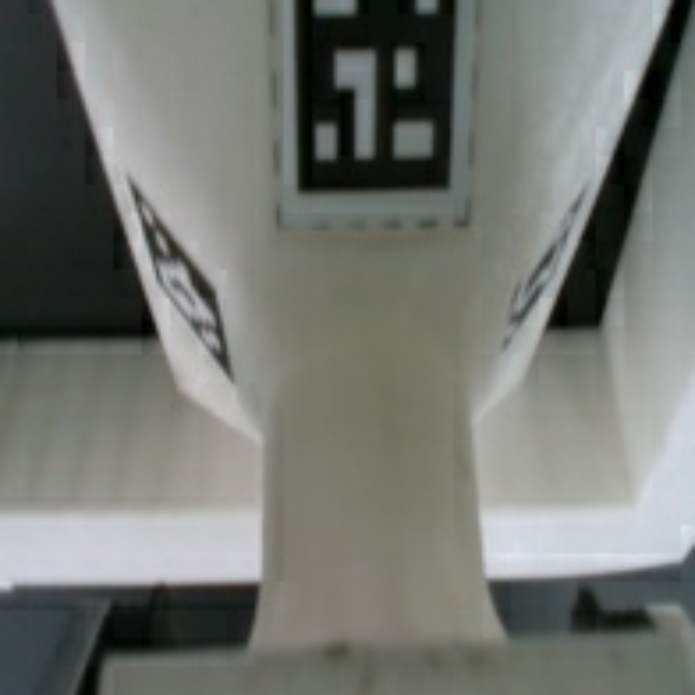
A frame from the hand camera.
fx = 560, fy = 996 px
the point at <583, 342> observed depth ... 13.9 cm
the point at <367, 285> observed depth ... 7.7 cm
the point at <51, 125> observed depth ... 11.7 cm
